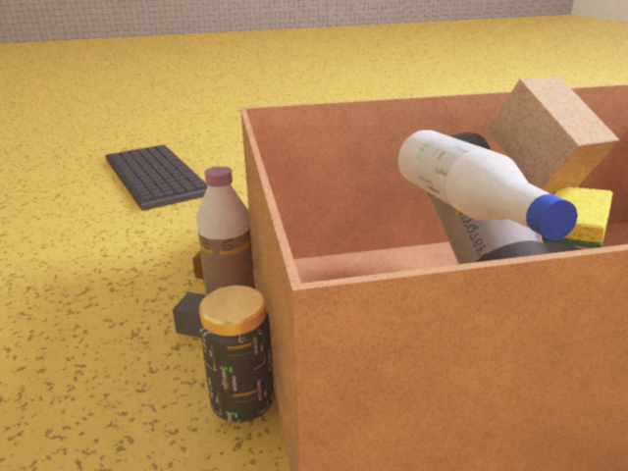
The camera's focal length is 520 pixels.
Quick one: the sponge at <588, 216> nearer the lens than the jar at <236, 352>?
no
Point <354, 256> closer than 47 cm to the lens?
no
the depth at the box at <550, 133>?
In camera coordinates, the box at <550, 133> has a depth of 54.4 cm.
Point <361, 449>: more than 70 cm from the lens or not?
no
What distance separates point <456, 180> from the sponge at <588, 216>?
The vector from point <456, 180> to the sponge at <588, 216> has a length of 17.5 cm.
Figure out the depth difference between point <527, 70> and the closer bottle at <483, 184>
Seen from the camera, point <527, 70> lies further off than the bottle at <483, 184> by about 150.7 cm.
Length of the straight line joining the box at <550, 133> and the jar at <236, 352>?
The box at <550, 133> and the jar at <236, 352> sit about 38.9 cm from each other.
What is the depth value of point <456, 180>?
The depth of point <456, 180> is 45.0 cm.
